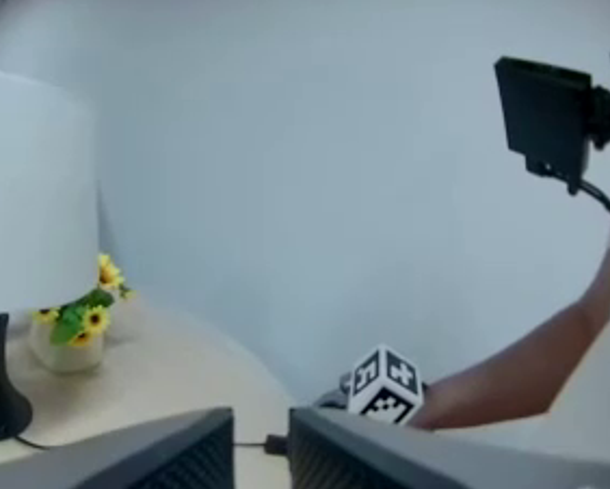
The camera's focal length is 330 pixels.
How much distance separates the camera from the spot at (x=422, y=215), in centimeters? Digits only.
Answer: 88.5
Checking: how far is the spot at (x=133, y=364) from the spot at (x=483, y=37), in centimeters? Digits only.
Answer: 118.9
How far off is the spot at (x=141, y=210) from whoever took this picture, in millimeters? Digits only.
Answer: 1182
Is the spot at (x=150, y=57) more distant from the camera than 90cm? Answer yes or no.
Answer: Yes
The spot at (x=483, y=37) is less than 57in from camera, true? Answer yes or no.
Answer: Yes
